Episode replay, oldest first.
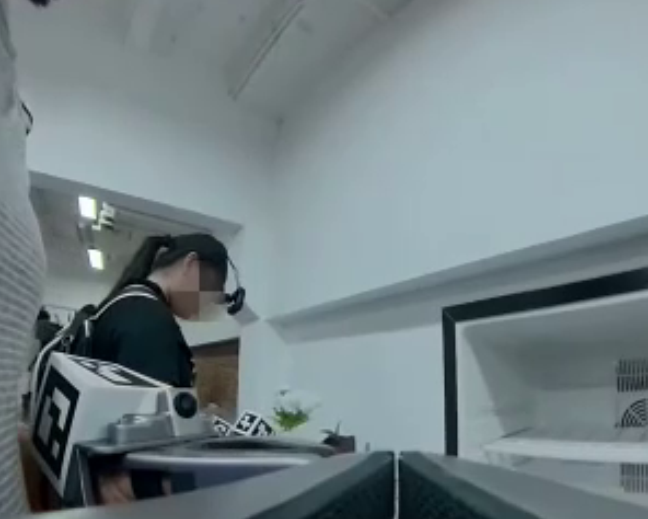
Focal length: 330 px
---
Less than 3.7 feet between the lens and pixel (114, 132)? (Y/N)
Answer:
N
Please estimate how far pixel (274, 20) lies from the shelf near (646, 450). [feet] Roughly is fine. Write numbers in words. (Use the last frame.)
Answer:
nine feet
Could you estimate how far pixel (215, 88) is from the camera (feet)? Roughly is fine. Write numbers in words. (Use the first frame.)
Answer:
nine feet
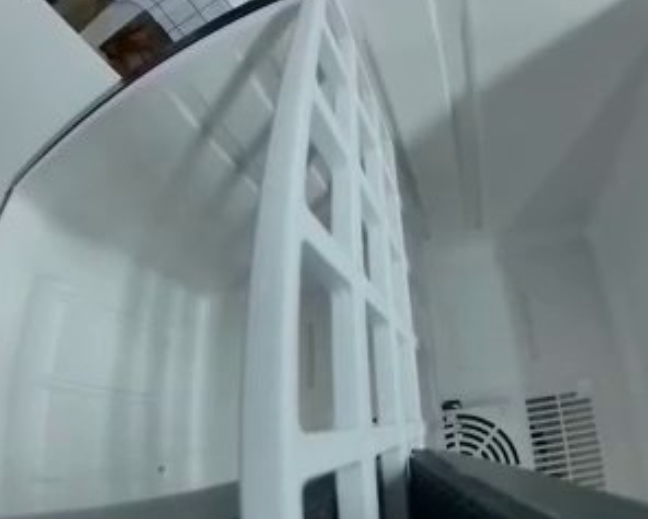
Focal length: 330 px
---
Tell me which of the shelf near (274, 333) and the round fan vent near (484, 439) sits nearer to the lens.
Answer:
the shelf
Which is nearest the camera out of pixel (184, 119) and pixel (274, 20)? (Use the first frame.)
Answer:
pixel (274, 20)
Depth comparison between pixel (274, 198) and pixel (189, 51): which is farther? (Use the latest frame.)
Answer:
pixel (189, 51)
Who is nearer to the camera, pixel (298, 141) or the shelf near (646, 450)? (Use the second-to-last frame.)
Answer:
the shelf near (646, 450)
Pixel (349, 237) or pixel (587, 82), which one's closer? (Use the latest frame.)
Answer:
pixel (349, 237)
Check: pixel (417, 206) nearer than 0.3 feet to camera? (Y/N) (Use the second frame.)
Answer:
N
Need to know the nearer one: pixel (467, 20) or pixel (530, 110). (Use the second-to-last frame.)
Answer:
pixel (530, 110)
